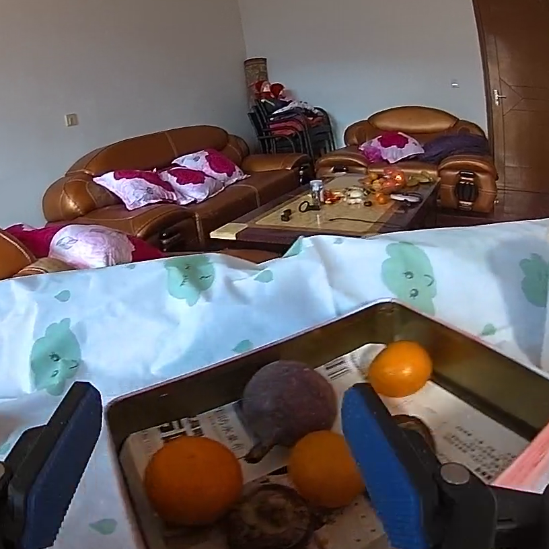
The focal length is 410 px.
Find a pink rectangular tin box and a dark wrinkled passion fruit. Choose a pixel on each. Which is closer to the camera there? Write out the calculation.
Pink rectangular tin box: at (545, 432), depth ≈ 12.4 cm
Dark wrinkled passion fruit: at (287, 402), depth ≈ 19.4 cm
Depths: 12.4 < 19.4
Answer: pink rectangular tin box
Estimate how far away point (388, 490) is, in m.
0.08
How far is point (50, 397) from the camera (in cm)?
27.9
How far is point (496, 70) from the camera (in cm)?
299.5
